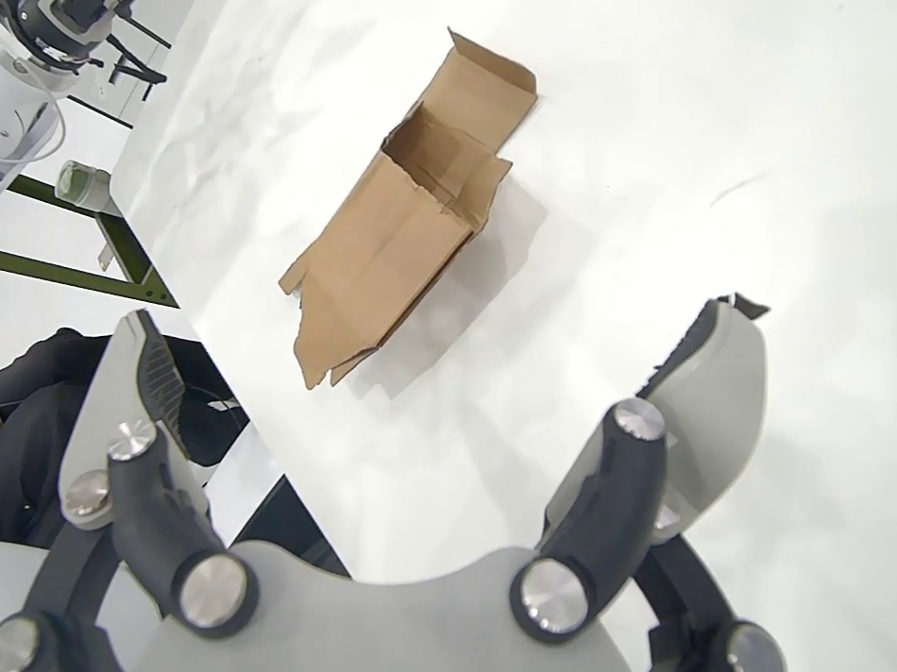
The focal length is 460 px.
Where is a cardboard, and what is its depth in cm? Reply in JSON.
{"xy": [431, 223], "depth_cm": 23.6}
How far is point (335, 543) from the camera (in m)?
0.302
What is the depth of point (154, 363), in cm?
10.5
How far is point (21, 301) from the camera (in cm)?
202.2
